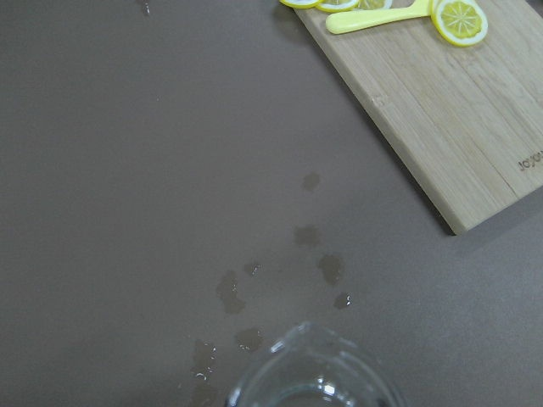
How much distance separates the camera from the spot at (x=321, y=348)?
About 0.311 metres.
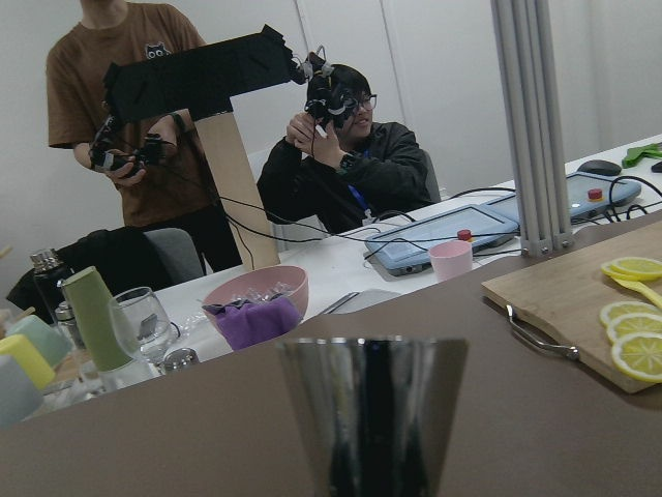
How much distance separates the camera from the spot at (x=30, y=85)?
About 2.156 metres.
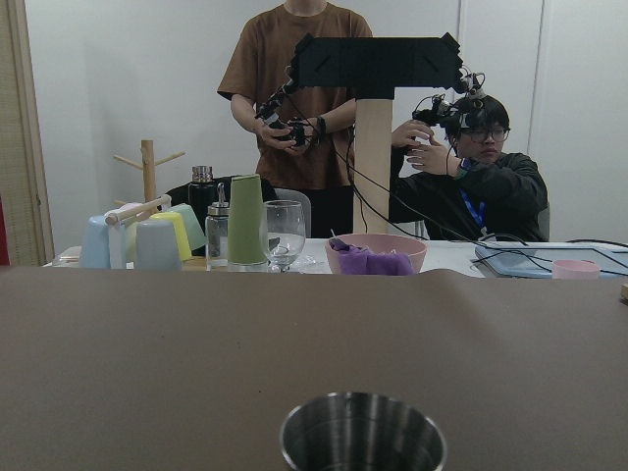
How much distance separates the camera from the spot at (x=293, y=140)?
About 1.514 metres.
